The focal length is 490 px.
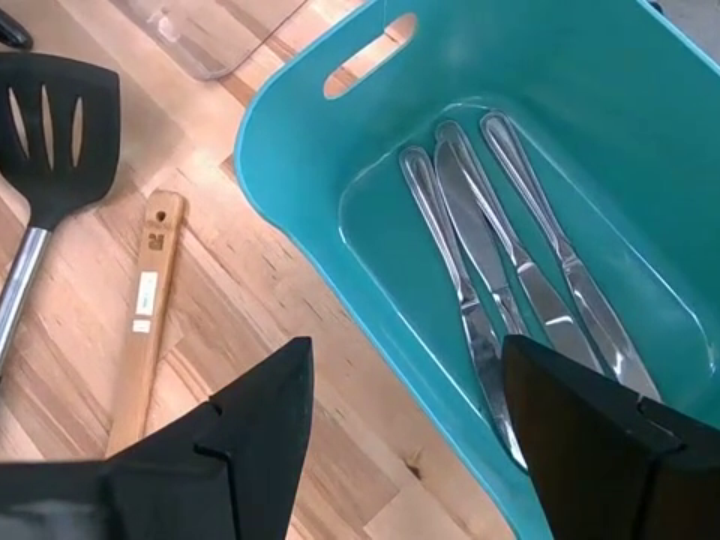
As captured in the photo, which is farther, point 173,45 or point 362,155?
point 173,45

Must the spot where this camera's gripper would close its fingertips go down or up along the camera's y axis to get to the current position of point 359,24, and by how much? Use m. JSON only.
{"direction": "up", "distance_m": 0.135}

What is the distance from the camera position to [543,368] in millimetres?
85

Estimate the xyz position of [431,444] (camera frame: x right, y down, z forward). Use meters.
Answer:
(0.045, 0.109, 0.301)

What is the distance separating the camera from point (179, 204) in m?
0.346

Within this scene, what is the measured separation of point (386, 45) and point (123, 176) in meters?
0.216

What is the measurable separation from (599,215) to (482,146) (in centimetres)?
8.7

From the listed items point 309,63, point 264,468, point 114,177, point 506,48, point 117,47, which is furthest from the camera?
point 117,47

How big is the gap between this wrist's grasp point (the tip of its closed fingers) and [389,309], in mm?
199

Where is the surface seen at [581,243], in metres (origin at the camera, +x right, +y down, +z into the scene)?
(0.141, -0.017, 0.304)

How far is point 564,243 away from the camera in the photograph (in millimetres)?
305

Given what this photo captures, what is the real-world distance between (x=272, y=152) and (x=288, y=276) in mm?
110

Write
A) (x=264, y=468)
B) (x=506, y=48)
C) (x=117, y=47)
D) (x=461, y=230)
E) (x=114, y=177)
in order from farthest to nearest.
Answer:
(x=117, y=47) > (x=114, y=177) > (x=461, y=230) > (x=506, y=48) > (x=264, y=468)

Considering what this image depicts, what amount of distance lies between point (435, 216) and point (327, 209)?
7.1 cm

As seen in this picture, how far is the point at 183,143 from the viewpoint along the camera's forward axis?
359 mm

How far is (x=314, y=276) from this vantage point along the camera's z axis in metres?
0.329

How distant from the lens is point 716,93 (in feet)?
0.664

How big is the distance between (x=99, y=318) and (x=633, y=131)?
1.179 ft

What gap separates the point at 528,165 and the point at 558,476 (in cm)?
26.9

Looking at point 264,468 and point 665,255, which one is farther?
point 665,255

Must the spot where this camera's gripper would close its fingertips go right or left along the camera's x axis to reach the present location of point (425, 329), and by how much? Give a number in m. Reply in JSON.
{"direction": "right", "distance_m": 0.029}

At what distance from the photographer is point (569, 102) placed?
0.924ft

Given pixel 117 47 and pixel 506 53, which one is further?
pixel 117 47

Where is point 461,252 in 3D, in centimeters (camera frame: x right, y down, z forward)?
(6.6, -1.1, 31.3)

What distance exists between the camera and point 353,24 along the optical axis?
226 mm

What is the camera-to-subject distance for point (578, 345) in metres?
0.293

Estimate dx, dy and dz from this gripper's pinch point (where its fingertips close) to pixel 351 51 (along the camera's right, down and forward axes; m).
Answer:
(-0.016, -0.126, 0.129)
